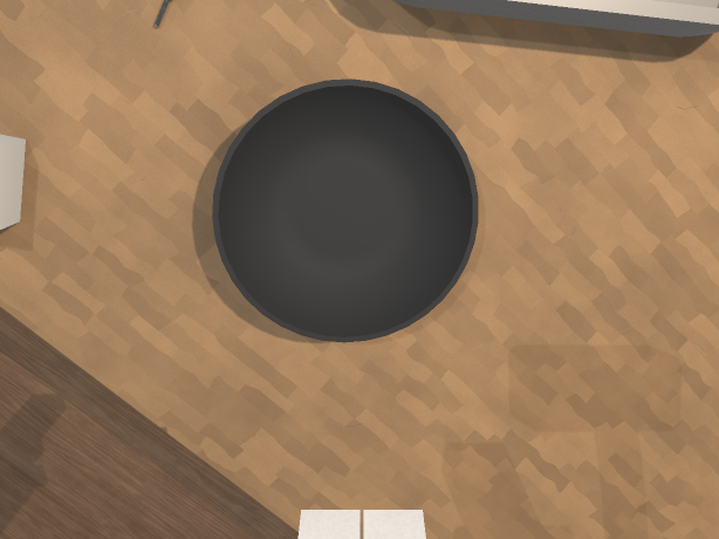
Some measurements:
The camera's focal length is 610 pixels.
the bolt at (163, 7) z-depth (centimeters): 29.8
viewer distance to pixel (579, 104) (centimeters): 33.0
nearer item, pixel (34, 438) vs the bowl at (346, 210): bowl at (346, 210)
